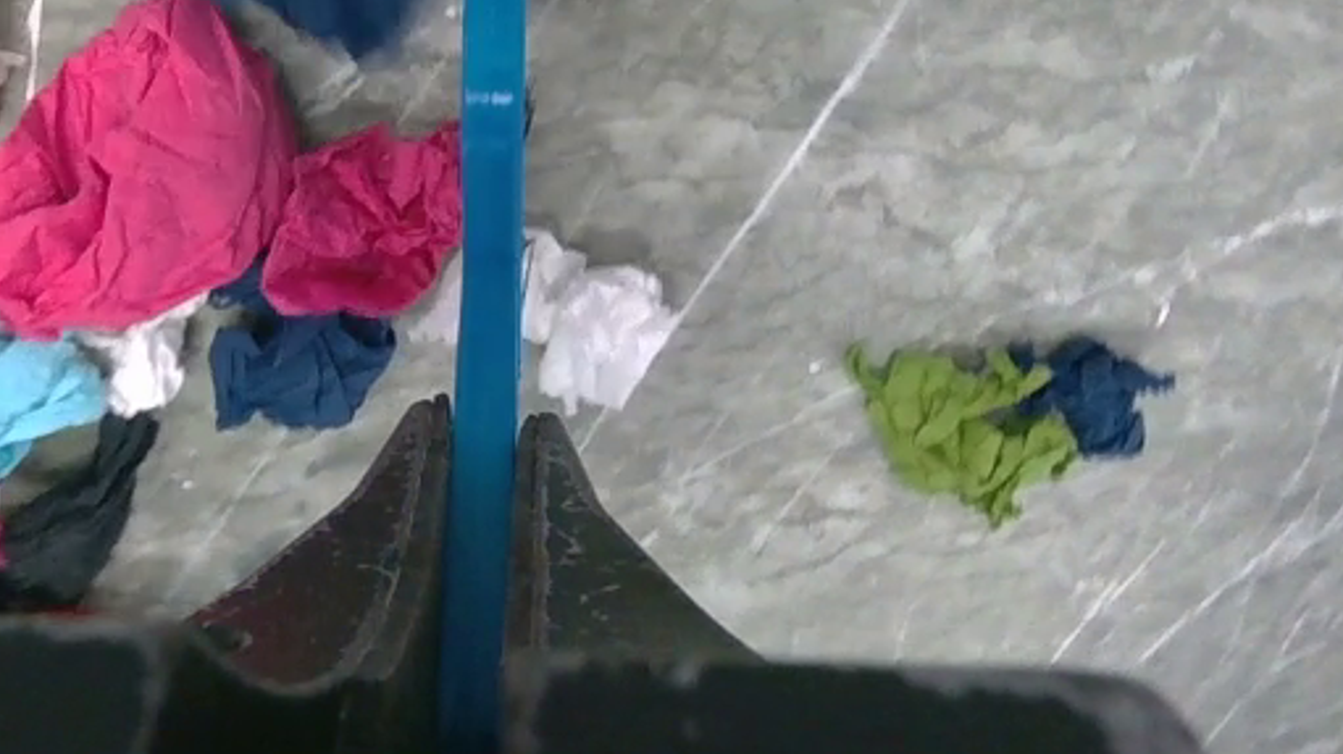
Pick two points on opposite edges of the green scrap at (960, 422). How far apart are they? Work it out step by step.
Actual span ~ 4.5 cm
Opposite edges: (886, 453), (1022, 398)
Apparent span = sqrt((1022 - 886)**2 + (453 - 398)**2) = 147 px
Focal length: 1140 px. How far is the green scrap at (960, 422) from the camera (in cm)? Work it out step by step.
Distance = focal length * actual span / apparent span = 1140 * 4.5 / 147 = 34.9 cm
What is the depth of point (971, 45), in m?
0.301
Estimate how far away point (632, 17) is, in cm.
26.7
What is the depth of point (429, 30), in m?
0.251
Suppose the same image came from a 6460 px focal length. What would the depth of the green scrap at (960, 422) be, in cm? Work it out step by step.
Distance = focal length * actual span / apparent span = 6460 * 4.5 / 147 = 197.8 cm
